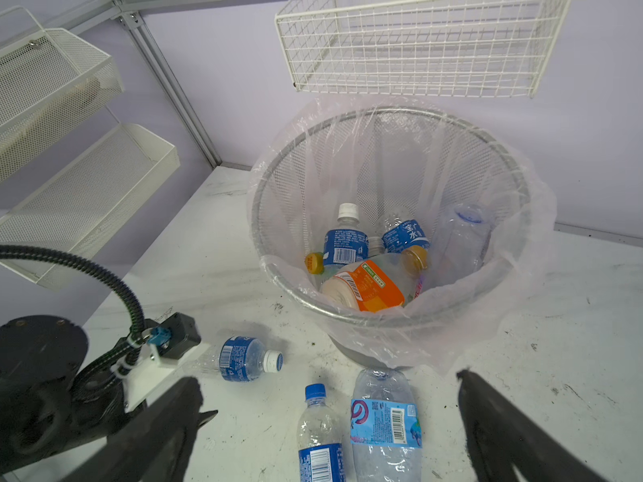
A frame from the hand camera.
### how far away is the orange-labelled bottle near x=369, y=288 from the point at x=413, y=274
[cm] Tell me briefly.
The distance is about 6.1 centimeters.

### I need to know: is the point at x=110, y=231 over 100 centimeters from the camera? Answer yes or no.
No

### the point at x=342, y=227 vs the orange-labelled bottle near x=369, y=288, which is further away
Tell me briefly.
The more distant is the point at x=342, y=227.

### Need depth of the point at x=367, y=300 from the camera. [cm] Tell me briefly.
It's about 31.6 centimeters away.

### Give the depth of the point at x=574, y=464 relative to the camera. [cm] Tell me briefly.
5.7 centimeters from the camera.

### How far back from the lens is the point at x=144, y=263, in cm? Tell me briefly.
It's about 66.9 centimeters away.

